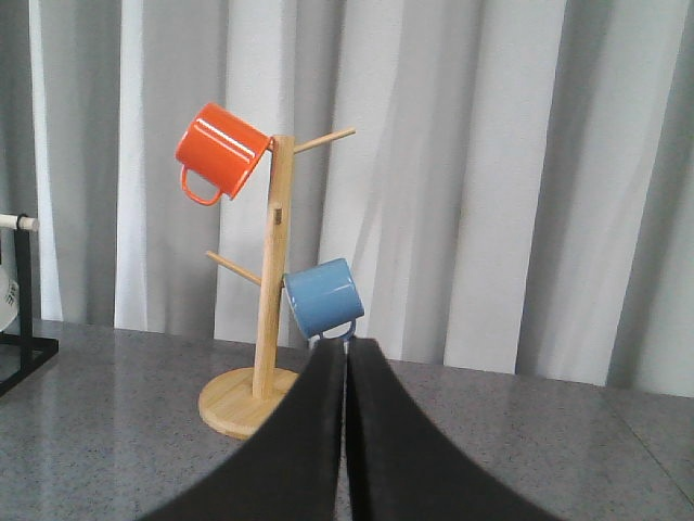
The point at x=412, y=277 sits 69.9 cm from the camera.
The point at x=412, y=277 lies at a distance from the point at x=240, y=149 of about 31.2 cm.
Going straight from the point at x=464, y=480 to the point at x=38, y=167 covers 72.6 cm.
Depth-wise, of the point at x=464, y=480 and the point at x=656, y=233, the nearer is the point at x=464, y=480.
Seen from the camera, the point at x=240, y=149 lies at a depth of 48.0 cm.
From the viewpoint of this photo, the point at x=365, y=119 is 63.7 cm away.
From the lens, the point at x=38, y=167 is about 66.4 cm away.
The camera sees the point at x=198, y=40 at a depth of 66.7 cm.
